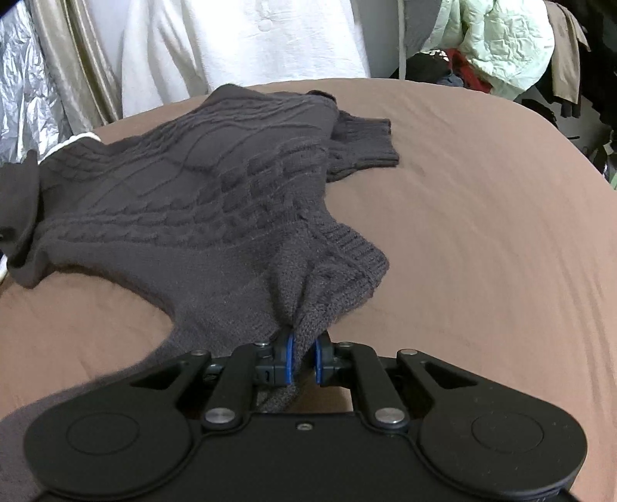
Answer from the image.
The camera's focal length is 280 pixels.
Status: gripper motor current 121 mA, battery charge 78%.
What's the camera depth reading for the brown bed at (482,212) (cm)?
20.4 centimeters
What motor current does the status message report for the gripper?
121 mA
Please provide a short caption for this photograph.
Gripper holding a knitted sweater
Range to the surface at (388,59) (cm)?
82.7 centimeters
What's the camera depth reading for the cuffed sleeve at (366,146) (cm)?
26.3 centimeters
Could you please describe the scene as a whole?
A black two-fingered gripper is positioned over a dark grey cable-knit sweater lying on a surface covered in brown fabric. White and shiny silvery materials are visible at the upper left, and various fabrics and garments, including a pale green quilted one, appear at the upper right.
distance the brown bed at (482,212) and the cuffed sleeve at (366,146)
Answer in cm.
12.8 centimeters
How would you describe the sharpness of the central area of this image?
The central area is reasonably sharp, with the texture of the knit clearly visible.
